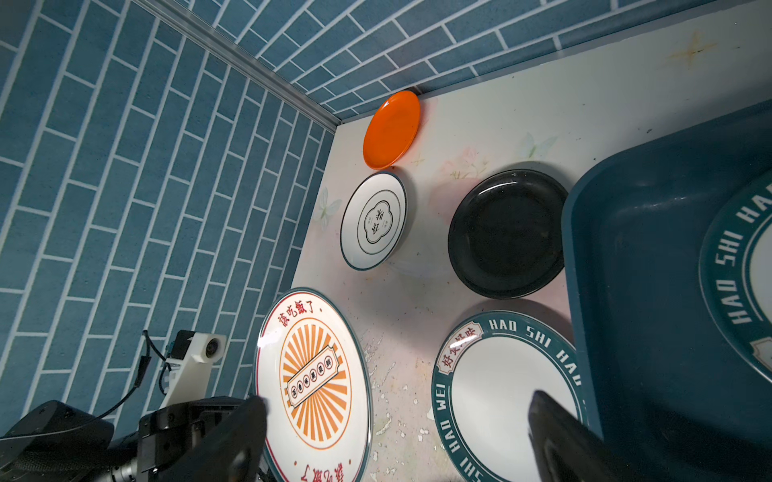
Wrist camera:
Estimate how far the sunburst plate near x=313, y=384 sits to the left or right of the gripper tips.
=> 0.072 m left to line up with the sunburst plate near x=313, y=384.
